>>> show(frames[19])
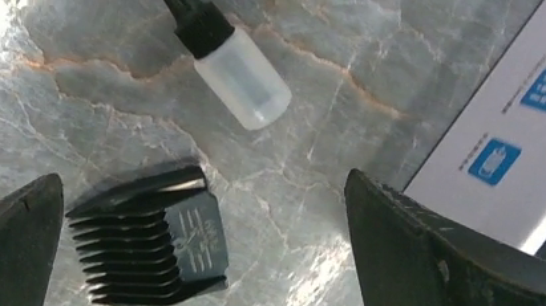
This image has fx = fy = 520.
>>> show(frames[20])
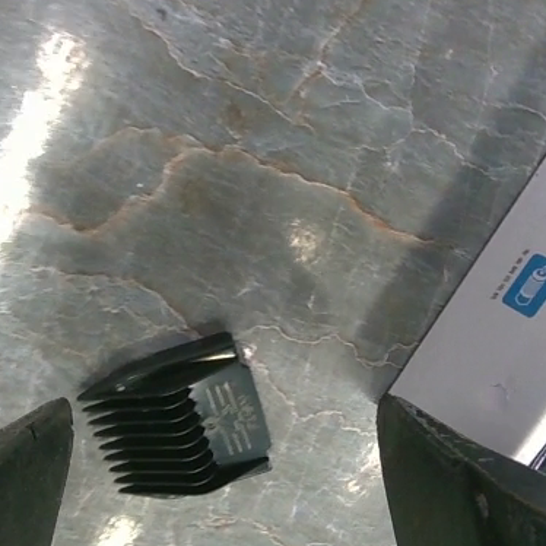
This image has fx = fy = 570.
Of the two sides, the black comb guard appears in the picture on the left.
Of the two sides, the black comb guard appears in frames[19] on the left.
